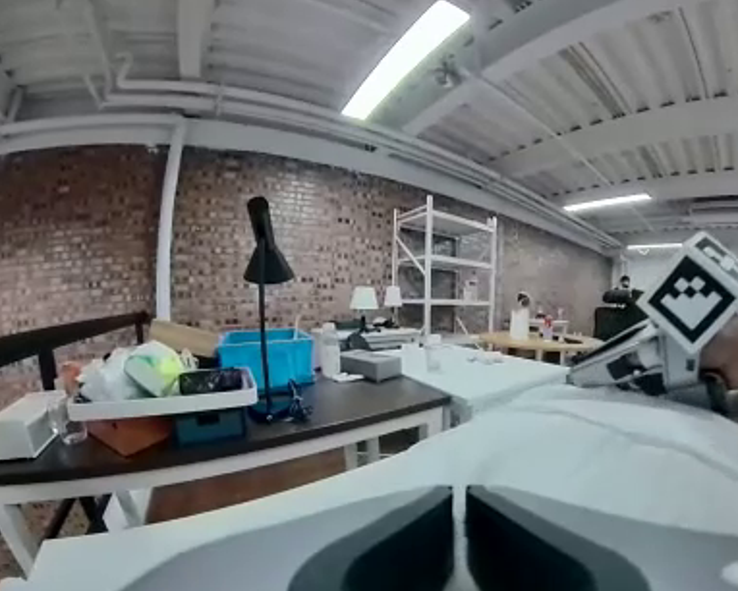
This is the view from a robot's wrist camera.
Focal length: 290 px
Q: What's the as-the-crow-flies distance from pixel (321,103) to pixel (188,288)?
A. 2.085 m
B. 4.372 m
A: A
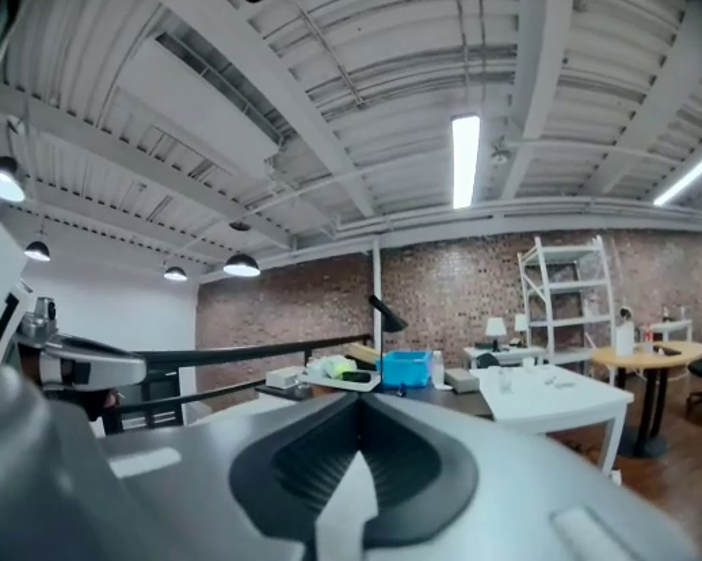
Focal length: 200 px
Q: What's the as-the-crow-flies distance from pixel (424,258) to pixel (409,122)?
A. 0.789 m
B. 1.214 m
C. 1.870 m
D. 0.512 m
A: C
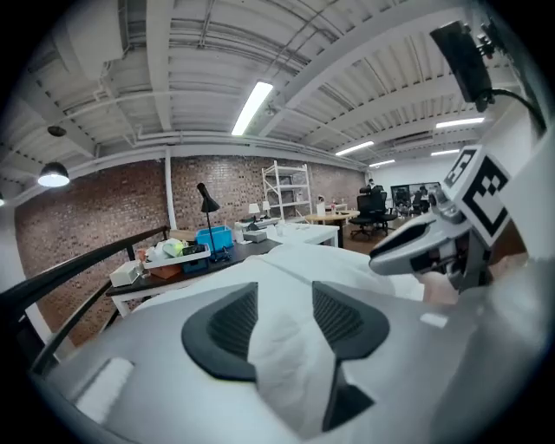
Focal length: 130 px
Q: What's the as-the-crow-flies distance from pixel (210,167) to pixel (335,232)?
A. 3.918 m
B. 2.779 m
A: B
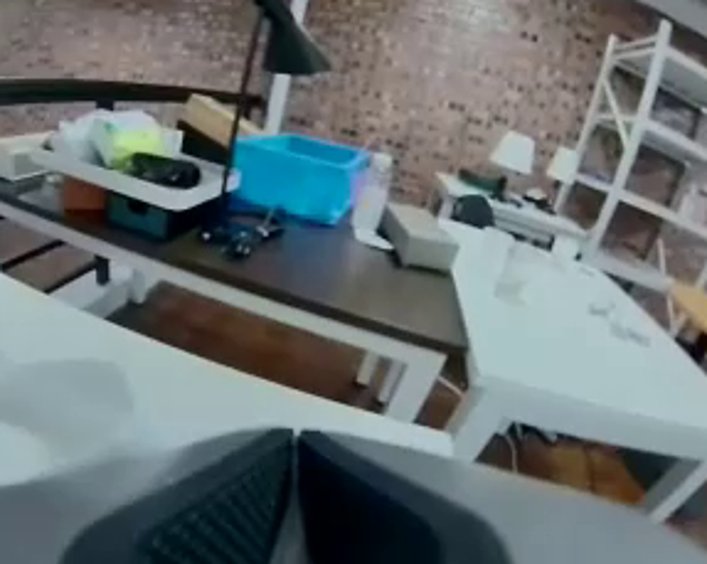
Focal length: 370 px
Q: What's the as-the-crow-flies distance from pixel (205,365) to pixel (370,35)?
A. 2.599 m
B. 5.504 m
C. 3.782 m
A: A
